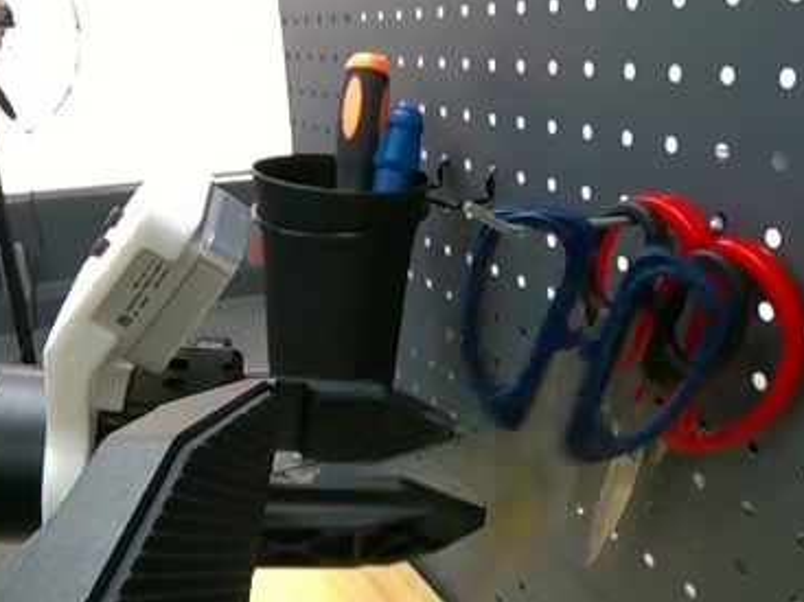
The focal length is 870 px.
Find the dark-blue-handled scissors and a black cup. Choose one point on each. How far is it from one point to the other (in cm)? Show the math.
Dark-blue-handled scissors: pixel (658, 259), depth ≈ 26.2 cm
Black cup: pixel (336, 248), depth ≈ 36.4 cm
Offset in the image plane ≈ 11.5 cm
Depth offset = 36.4 - 26.2 = 10.2 cm
Distance = √(offset in the image plane² + depth offset²) = √(11.5² + 10.2²) = 15.4 cm
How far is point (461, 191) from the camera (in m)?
0.422
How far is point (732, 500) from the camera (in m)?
0.294
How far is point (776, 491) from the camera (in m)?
0.274
